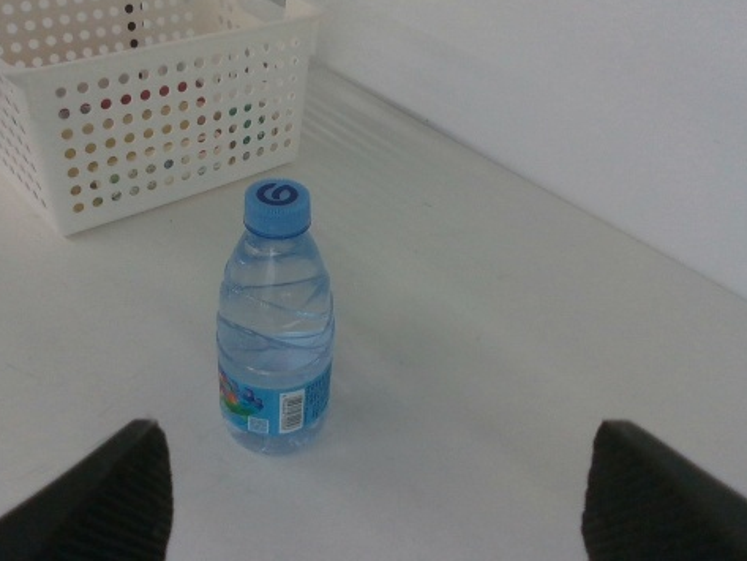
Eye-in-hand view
How far am I from the bottle, measured at the fingertips?
(a) 23.6 centimeters (b) 11.7 centimeters
a
